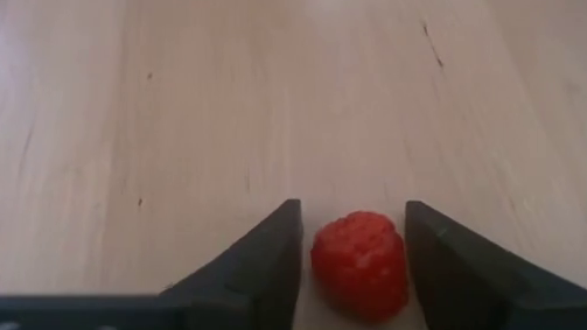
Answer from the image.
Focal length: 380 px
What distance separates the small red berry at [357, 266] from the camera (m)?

0.090m from the camera.

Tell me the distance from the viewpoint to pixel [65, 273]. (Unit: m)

Roughly 0.109m from the viewpoint.

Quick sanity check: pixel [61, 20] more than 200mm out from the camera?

No.

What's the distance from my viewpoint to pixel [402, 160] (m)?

Maybe 0.117m.

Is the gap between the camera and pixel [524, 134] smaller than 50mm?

No.

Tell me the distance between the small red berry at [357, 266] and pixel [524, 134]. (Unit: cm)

approx 7.5cm

